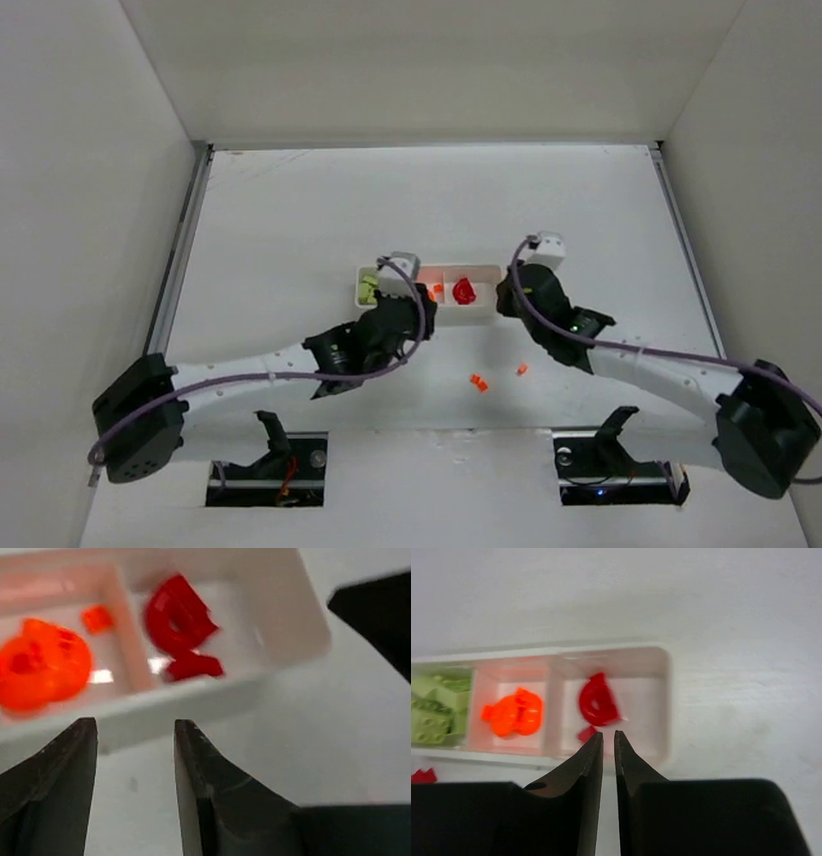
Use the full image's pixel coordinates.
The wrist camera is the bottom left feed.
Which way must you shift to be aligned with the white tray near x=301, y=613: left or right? Right
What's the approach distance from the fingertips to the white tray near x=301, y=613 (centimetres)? 14.5 cm
